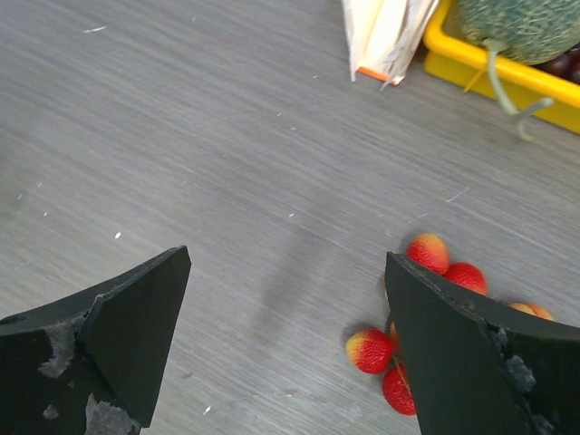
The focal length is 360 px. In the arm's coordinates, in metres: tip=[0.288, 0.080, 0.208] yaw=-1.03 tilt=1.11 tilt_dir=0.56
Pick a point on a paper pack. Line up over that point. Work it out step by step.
Paper pack: pixel (381, 36)
Where the gripper would land: (294, 284)
Offset right in the picture ≈ 0.083 m
Offset up in the picture ≈ 0.229 m
Picture right, in the arm's axes = (cos(yaw), sin(yaw)) = (cos(-1.03), sin(-1.03)) = (0.515, -0.857)
Picture up, in the arm's axes = (-sin(yaw), cos(yaw)) = (0.857, 0.515)
Move = offset right · picture right + offset up · picture up = 0.083 · (0.515, -0.857) + 0.229 · (0.857, 0.515) = (0.239, 0.047) m
New position = tip + move = (0.288, 0.080) + (0.239, 0.047) = (0.527, 0.127) m
Length of the move = √(0.239² + 0.047²) = 0.244 m
Lined up to begin with (within 0.02 m)? 0.244 ≥ 0.02, so no
